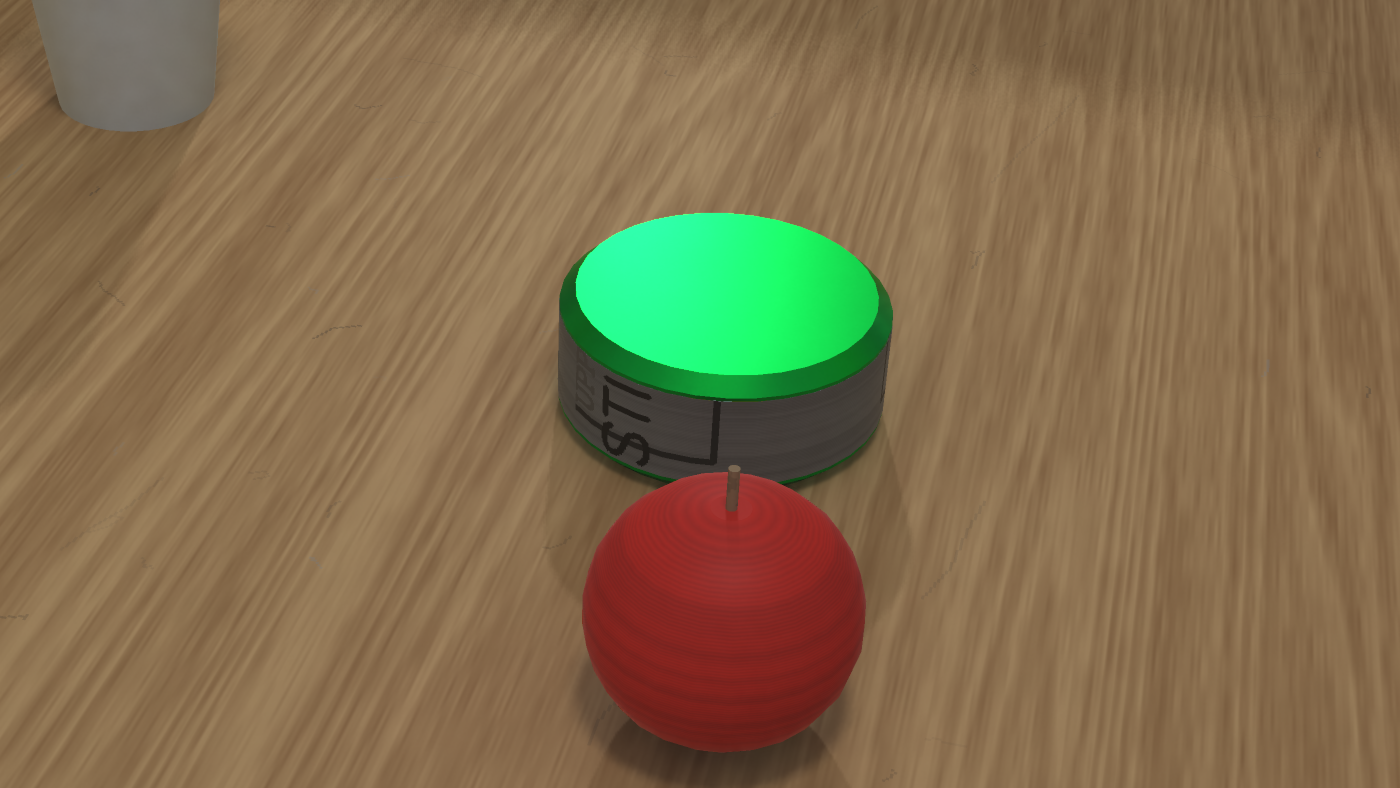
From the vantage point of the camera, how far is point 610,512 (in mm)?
557

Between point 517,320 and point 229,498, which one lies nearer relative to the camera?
point 229,498

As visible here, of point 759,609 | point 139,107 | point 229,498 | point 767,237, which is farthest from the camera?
point 139,107

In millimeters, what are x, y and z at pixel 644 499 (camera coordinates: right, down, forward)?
(-12, 22, 481)

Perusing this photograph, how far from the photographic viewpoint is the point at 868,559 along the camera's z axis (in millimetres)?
547

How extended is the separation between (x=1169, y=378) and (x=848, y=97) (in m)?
0.176

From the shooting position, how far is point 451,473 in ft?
1.859

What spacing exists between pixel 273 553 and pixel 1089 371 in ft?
0.742

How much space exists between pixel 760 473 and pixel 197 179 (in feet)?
0.723

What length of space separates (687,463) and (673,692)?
4.16 inches

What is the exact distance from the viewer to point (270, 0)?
783 millimetres

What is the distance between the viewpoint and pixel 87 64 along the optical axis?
68.7 centimetres

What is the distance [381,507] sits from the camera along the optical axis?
0.554 metres

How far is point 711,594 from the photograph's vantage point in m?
0.457

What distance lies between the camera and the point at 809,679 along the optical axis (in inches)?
18.25

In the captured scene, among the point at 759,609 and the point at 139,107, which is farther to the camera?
the point at 139,107

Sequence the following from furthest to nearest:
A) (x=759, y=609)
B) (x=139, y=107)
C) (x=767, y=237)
1. (x=139, y=107)
2. (x=767, y=237)
3. (x=759, y=609)

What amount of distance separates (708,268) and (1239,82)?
0.873ft

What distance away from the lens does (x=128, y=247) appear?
2.120 ft

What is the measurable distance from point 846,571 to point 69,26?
0.335 m

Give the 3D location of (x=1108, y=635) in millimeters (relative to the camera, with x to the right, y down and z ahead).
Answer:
(95, 56, 528)

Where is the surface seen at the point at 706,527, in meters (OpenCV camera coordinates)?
(0.001, 0.027, 0.465)
